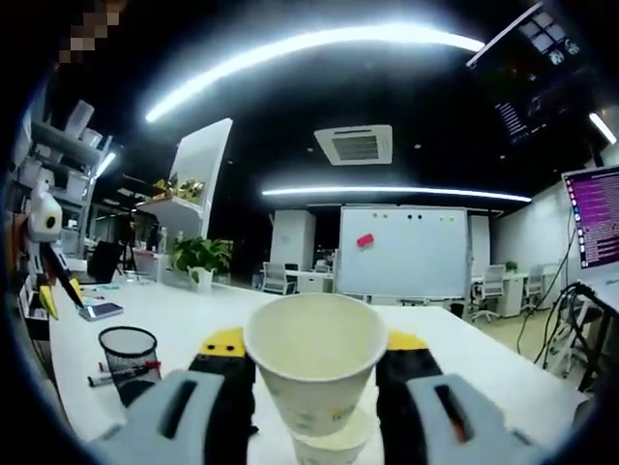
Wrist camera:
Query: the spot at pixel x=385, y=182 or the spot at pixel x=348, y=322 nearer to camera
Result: the spot at pixel x=348, y=322
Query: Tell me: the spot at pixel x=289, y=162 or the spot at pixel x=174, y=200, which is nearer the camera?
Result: the spot at pixel x=174, y=200
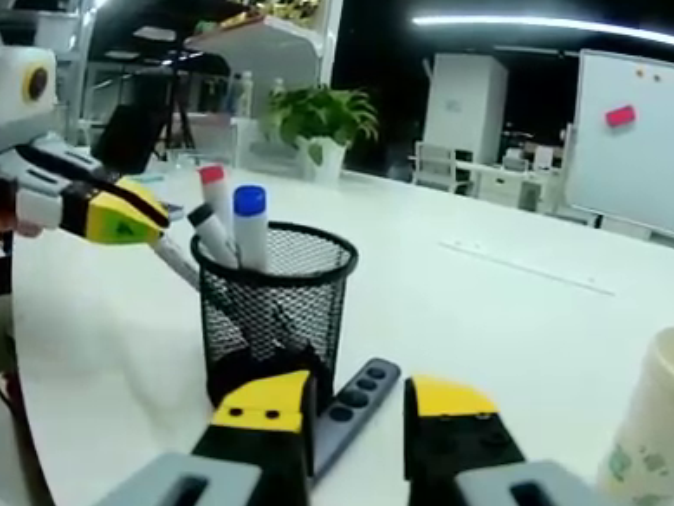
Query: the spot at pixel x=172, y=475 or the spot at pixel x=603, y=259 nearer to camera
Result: the spot at pixel x=172, y=475
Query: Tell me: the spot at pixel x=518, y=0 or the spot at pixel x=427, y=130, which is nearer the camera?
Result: the spot at pixel x=518, y=0
